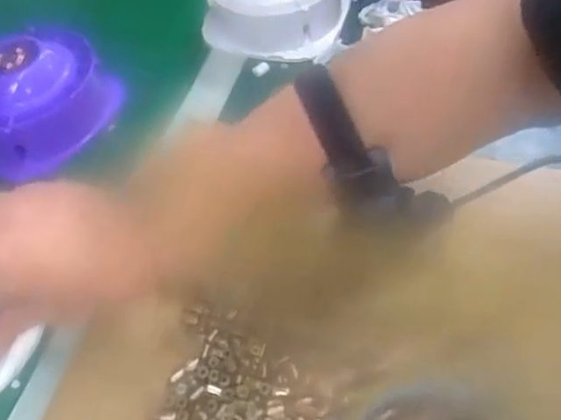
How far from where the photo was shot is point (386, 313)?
0.38 meters

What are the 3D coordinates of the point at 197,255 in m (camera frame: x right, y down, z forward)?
(-0.049, 0.025, 0.363)

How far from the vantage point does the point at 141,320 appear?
404mm

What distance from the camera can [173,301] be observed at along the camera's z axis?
0.41 meters

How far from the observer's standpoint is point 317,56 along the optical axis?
1.774ft

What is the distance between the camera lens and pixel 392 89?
0.997ft

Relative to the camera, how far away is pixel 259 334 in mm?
387

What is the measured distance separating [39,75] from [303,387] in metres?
0.33

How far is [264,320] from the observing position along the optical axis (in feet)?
1.28

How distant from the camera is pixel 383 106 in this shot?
1.005ft

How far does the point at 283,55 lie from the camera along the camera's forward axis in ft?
1.79

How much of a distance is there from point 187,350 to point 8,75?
0.28 meters

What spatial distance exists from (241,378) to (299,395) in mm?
35

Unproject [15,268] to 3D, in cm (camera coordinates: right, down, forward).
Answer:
(-14.4, 2.9, 33.6)

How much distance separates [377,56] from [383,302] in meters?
0.16

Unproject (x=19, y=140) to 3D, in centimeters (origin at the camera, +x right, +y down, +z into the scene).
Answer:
(-21.1, -5.8, 48.1)
